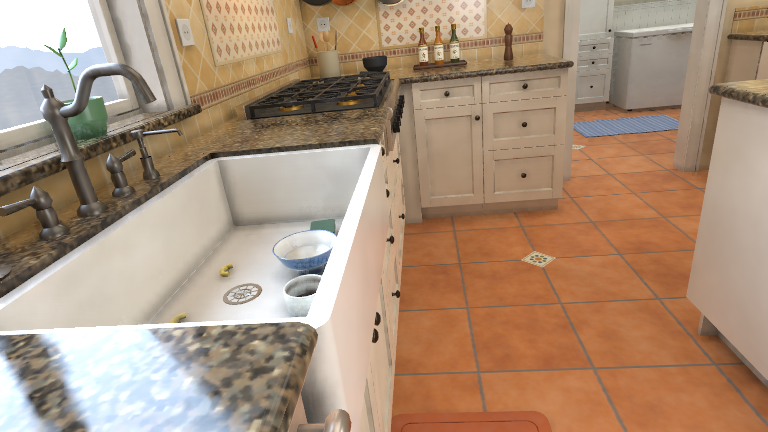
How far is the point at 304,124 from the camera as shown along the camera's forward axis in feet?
5.090

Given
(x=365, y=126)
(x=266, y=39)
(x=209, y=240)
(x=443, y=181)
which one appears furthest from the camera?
(x=443, y=181)

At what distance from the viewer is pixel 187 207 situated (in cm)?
110.1

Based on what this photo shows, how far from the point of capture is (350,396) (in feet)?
1.959

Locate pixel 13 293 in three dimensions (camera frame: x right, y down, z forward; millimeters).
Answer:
(-533, 111, 652)

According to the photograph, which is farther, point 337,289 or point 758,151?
point 758,151

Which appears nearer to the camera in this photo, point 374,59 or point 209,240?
point 209,240

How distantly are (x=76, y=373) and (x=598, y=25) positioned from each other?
5.790m

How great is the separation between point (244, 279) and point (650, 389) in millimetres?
1351

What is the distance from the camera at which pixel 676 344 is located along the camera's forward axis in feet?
5.484

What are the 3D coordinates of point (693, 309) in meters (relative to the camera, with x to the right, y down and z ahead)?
(1.260, 0.381, 1.844)

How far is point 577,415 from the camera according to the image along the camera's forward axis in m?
1.430

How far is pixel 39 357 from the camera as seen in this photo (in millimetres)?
477

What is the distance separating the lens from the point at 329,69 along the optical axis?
2.872 m

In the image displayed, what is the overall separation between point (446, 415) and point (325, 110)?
1.182 metres

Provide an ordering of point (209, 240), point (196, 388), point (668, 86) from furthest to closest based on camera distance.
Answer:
point (668, 86), point (209, 240), point (196, 388)

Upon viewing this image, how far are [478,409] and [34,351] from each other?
4.307 ft

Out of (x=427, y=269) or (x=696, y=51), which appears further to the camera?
(x=696, y=51)

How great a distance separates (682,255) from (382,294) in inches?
67.11

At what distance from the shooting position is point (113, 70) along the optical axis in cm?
79.0

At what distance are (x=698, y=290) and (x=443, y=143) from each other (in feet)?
4.885

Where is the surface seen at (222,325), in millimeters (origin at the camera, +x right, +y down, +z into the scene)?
(-177, 120, 496)

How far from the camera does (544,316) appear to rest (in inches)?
74.97
